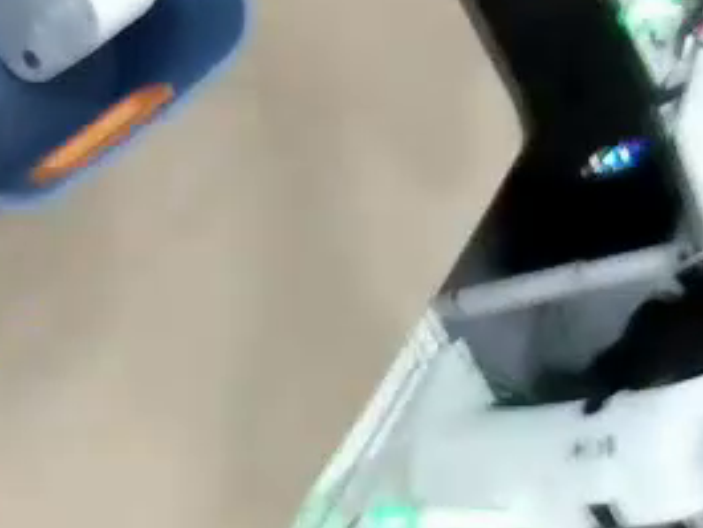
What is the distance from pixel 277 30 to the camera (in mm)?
600

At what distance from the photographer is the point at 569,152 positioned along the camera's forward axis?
6.435ft

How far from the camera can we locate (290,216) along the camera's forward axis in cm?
56.9

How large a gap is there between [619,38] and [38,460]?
4.981 ft

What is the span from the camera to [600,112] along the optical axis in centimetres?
184.6

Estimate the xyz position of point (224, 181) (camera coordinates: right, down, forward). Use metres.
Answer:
(-0.070, -0.046, 0.530)

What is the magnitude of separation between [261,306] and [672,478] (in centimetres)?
38.2

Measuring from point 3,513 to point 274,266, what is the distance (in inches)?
8.89

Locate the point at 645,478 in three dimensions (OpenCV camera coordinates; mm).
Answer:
(236, 166, 726)

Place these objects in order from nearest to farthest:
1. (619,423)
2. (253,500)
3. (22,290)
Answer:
(22,290)
(253,500)
(619,423)

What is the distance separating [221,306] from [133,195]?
0.077 m

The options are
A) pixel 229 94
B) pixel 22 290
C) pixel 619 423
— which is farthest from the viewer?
pixel 619 423

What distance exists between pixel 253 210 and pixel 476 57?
0.364m

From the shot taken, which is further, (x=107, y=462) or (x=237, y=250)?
(x=237, y=250)

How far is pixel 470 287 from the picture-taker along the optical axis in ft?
7.163

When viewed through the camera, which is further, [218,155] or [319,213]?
[319,213]

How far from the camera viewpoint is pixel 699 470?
702mm

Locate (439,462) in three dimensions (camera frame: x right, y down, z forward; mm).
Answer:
(79, 172, 828)

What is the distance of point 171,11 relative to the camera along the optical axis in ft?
1.448

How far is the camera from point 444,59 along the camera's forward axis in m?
0.775

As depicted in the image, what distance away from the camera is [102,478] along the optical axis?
1.370ft

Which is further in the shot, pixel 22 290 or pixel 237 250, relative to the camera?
pixel 237 250

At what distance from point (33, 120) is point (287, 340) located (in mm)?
198
